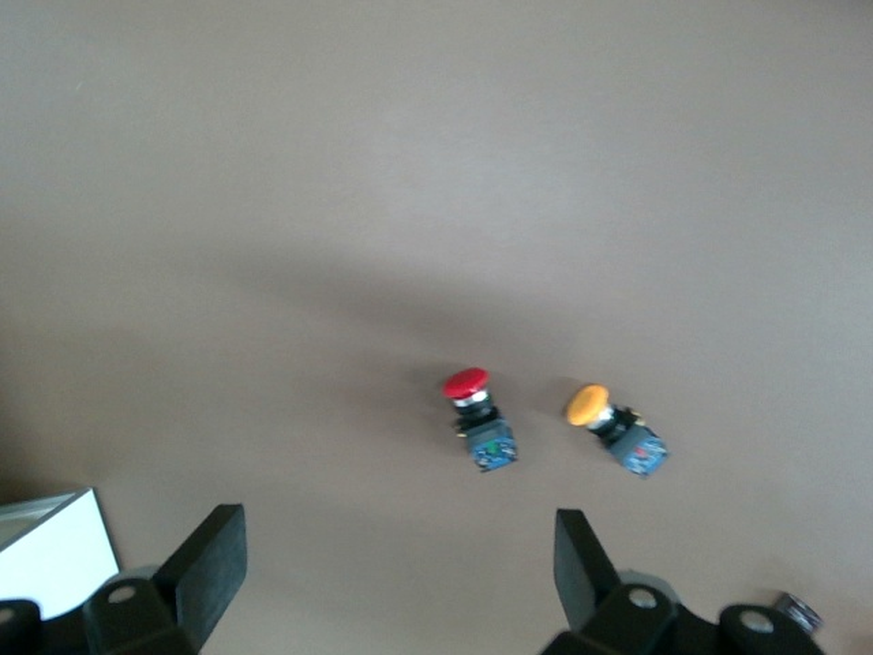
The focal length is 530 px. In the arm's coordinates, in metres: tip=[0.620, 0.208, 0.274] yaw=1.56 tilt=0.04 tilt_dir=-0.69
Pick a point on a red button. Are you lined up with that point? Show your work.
Red button: pixel (471, 381)
Going straight down, the gripper lands at: (432, 351)
Error right in the picture: about 0.030 m
Error up in the picture: about -0.020 m
Picture right, in the arm's axes = (cos(yaw), sin(yaw)) = (cos(1.56), sin(1.56)) = (0.011, 1.000)
Picture up, in the arm's axes = (-sin(yaw), cos(yaw)) = (-1.000, 0.011)
Move = error right * picture right + error up * picture up = 0.030 * (0.011, 1.000) + (-0.020) * (-1.000, 0.011) = (0.020, 0.030) m
New position = tip + move = (0.620, 0.208) + (0.020, 0.030) = (0.640, 0.238) m
Distance to move = sqrt(0.020^2 + 0.030^2) = 0.036 m
Lined up (within 0.02 m)? 0.036 >= 0.02, so no
